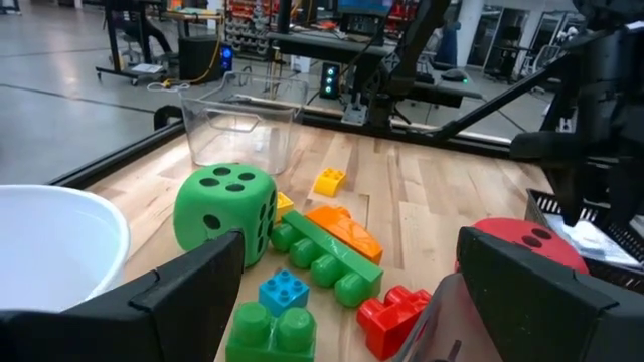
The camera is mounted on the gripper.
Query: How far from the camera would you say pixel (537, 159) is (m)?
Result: Pixel (537, 159) sits about 0.339 m away.
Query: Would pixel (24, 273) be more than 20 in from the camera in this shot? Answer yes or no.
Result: No.
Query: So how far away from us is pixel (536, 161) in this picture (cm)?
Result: Looks like 34.5 cm.
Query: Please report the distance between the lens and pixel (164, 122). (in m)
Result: That's 0.636 m.
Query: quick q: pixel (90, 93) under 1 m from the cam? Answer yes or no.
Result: No.
